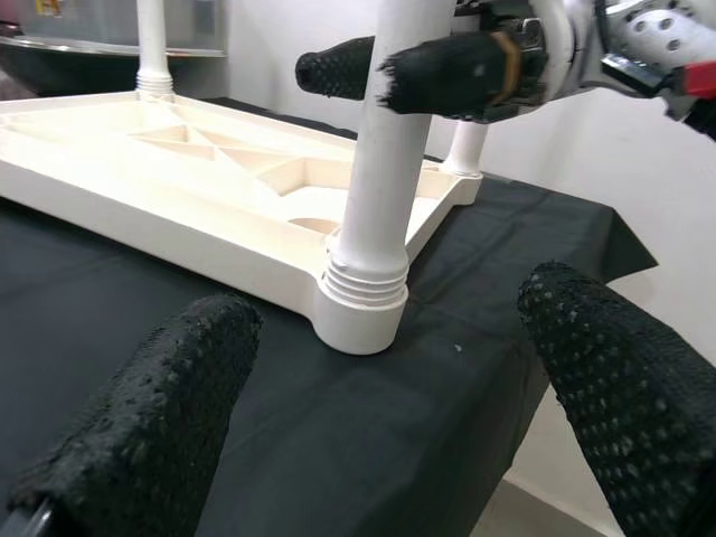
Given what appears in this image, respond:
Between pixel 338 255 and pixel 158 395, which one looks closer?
pixel 158 395

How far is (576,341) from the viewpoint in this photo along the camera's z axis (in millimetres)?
80

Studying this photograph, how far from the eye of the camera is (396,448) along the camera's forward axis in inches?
9.22

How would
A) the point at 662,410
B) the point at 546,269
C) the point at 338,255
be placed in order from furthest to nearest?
the point at 338,255
the point at 546,269
the point at 662,410

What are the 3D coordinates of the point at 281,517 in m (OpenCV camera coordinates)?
(-0.033, 0.105, 0.191)

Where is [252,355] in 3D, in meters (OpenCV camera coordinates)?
(-0.024, 0.019, 0.100)

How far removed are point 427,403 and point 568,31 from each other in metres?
0.221

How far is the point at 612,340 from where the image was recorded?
0.071 metres

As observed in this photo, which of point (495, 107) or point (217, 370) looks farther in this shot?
point (495, 107)

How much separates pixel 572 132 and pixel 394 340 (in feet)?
1.713

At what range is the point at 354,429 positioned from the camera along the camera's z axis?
0.241m

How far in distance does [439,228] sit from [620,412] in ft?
1.421

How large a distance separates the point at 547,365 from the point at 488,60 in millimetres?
166

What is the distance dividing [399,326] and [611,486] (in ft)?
0.842

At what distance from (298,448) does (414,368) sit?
94 mm

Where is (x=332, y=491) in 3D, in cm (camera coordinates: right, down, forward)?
(-1.3, 10.1, 20.6)

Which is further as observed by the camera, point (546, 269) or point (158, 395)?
point (546, 269)

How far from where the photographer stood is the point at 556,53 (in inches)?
9.56

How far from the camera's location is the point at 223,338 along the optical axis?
0.273 feet

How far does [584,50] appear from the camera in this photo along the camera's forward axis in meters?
0.261

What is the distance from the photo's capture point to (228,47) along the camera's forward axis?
977 mm

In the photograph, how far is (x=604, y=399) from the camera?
7.2cm

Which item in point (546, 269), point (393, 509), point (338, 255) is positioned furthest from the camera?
point (338, 255)
